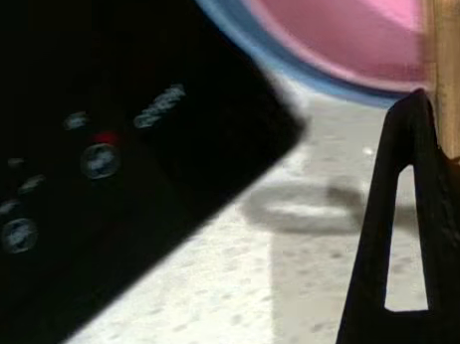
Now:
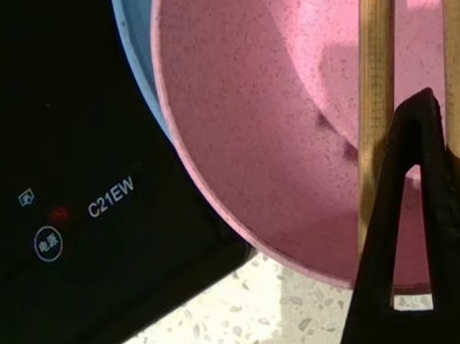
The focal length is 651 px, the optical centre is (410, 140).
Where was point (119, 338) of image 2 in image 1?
[174, 239]
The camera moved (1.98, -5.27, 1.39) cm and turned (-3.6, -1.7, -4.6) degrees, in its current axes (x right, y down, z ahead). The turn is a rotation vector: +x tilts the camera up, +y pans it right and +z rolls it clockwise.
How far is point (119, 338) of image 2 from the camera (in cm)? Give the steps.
In image 1: (174, 239)
Lens distortion: small
Corrected for the turn = (174, 239) rotated by (3.6, 1.7, 4.6) degrees = (192, 179)
Disparity in y = 179 − 338 = -159 px
Pixels from centre = 179 − 140 = 39 px
Depth = (focal length × move down − pixels from centre × move ahead) ÷ disparity = (651 × (-5.27) − 39 × 1.39) ÷ (-159) = (-3430.77 − 54.21) ÷ (-159) = -3484.98 ÷ (-159) = 21.9 cm
